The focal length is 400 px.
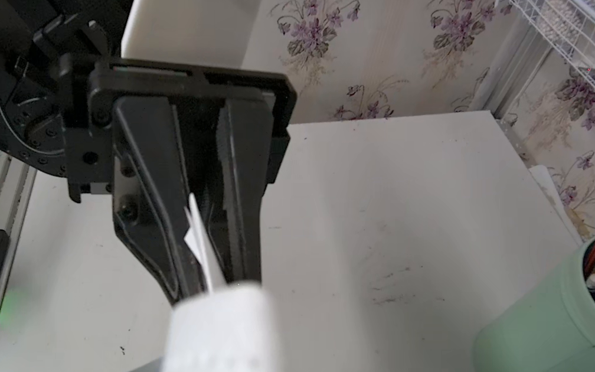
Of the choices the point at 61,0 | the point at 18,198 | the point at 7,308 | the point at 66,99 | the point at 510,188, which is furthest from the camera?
the point at 510,188

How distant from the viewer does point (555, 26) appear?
43.7 cm

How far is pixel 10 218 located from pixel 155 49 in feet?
1.517

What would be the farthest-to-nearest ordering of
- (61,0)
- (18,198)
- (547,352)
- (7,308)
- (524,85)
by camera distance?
(524,85) > (18,198) > (7,308) > (547,352) > (61,0)

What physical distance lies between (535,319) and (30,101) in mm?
409

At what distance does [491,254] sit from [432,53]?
12.07 inches

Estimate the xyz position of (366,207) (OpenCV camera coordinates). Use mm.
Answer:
(87, 30, 562)

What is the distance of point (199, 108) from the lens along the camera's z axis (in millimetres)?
155

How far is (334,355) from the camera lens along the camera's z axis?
1.375 feet

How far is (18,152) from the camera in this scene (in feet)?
0.710

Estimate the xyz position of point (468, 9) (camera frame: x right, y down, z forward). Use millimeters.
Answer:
(228, -222, 656)

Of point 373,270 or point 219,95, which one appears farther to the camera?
point 373,270

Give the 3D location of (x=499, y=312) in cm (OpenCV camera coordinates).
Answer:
(22.1, 13.7, 48.6)

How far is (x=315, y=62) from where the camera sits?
2.145ft

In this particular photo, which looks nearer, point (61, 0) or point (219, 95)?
point (219, 95)

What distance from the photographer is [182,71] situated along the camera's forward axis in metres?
0.163

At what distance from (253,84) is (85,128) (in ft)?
0.248

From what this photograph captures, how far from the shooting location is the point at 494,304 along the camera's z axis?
19.33 inches

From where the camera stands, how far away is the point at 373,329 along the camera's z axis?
0.446 m

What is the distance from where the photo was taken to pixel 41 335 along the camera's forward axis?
0.376 metres

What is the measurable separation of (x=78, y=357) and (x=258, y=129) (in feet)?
1.163

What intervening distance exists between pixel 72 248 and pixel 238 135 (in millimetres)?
407

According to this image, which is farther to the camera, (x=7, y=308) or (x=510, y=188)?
(x=510, y=188)
